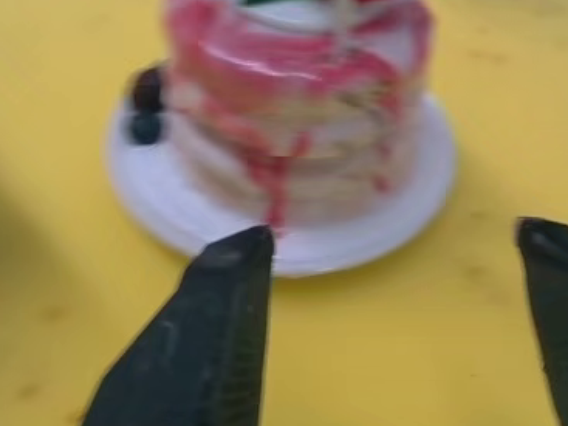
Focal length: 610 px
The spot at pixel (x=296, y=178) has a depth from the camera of 18.1 cm.
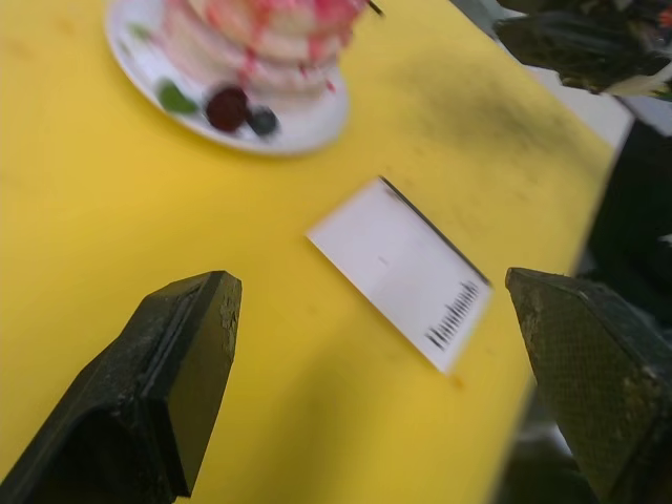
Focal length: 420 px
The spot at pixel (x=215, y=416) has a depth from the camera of 8.0 cm.
